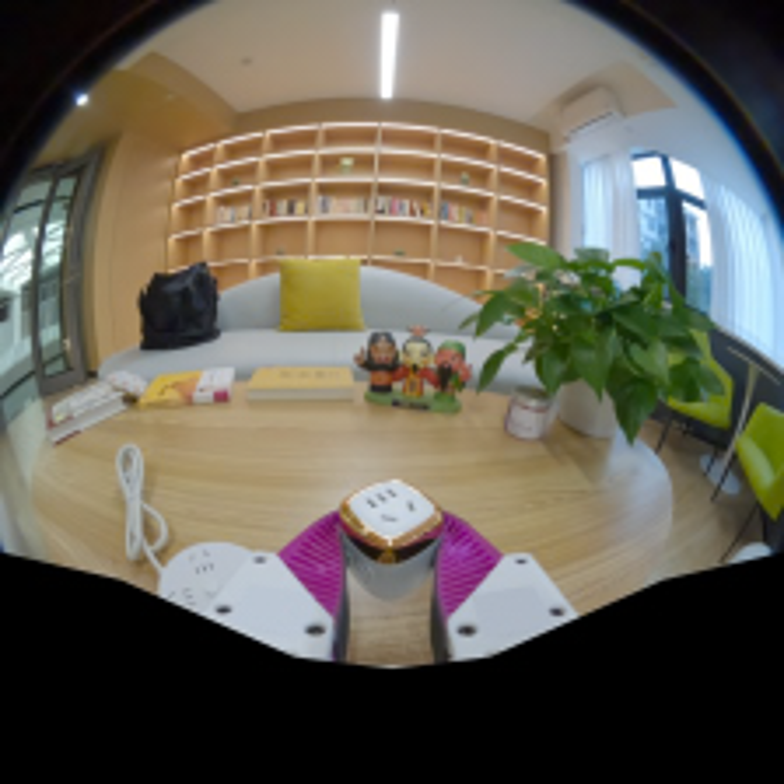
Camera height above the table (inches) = 9.0
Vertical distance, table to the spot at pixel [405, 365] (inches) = 2.8
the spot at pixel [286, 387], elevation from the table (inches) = 1.0
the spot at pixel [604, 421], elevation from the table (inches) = 1.5
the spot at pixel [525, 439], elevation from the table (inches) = 0.0
